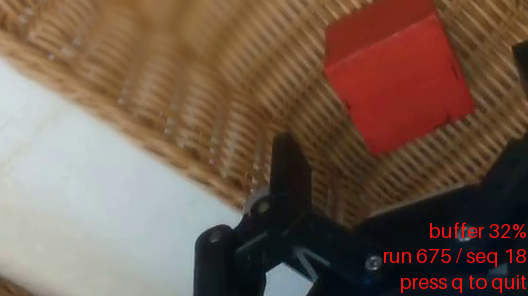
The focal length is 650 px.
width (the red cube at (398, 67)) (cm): 5.0
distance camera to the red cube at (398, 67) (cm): 26.5
